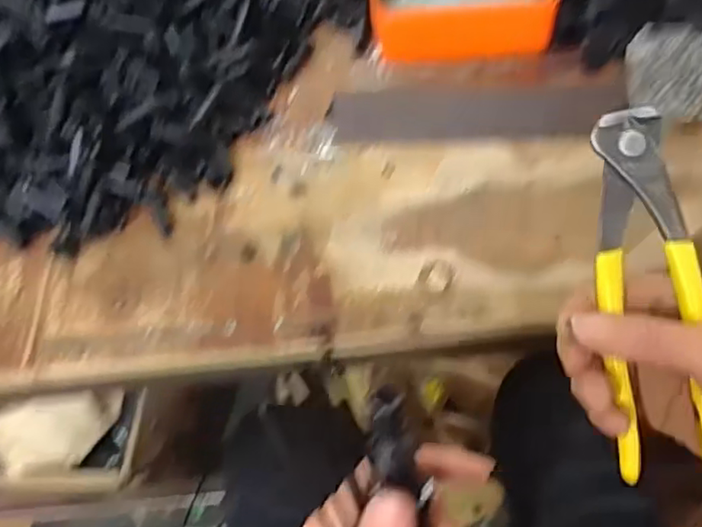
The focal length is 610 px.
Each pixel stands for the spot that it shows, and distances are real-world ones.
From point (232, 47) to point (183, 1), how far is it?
4.9 centimetres

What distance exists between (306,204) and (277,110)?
0.096m

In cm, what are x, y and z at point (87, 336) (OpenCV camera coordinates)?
(-18.2, 5.3, 43.9)

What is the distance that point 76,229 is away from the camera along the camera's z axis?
471 mm

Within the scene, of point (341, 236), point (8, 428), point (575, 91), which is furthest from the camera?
point (8, 428)

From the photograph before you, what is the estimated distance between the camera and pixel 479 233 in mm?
439

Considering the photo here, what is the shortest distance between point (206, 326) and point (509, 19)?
0.336 meters

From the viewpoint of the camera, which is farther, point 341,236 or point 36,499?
point 36,499

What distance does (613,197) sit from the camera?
0.878ft

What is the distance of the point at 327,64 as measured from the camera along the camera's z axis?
20.80 inches

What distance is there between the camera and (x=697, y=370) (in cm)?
23.7

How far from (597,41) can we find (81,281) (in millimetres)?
442

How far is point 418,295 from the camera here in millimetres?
419

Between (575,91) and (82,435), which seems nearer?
(575,91)

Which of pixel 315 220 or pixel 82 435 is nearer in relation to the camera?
pixel 315 220

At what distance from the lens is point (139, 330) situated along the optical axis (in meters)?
0.436

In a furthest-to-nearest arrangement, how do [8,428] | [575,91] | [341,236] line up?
[8,428] > [575,91] > [341,236]

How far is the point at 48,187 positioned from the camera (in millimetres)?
479

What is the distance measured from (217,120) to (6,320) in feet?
0.694

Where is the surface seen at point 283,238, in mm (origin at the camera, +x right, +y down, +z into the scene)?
(-48, -16, 457)

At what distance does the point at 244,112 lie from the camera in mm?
504

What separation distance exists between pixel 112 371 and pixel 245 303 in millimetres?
101

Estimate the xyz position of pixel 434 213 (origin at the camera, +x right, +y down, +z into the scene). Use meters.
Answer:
(0.063, -0.035, 0.453)
